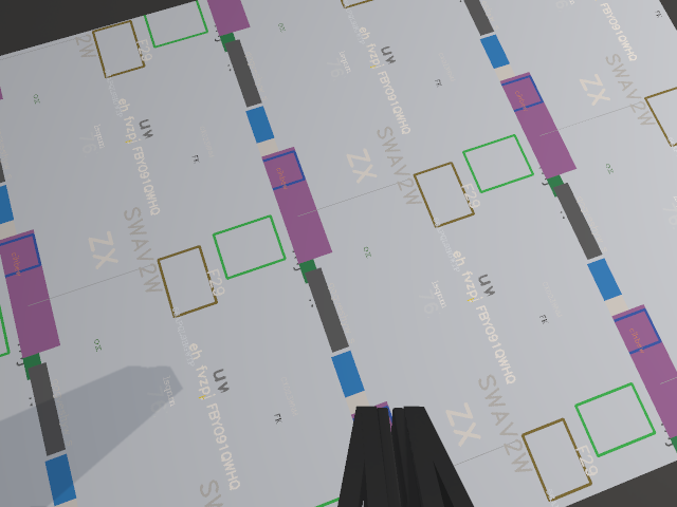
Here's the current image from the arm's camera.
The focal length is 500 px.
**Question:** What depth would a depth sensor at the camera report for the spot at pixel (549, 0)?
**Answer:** The spot at pixel (549, 0) lies at roughly 19.5 cm from the camera.

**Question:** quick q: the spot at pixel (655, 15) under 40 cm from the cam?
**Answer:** yes

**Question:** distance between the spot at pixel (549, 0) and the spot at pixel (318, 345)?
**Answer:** The real-world distance between the spot at pixel (549, 0) and the spot at pixel (318, 345) is approximately 16.0 cm.

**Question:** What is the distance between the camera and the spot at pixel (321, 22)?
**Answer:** The camera's distance to the spot at pixel (321, 22) comes out to 19.0 cm.

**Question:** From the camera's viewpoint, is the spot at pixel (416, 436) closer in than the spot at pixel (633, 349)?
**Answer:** yes

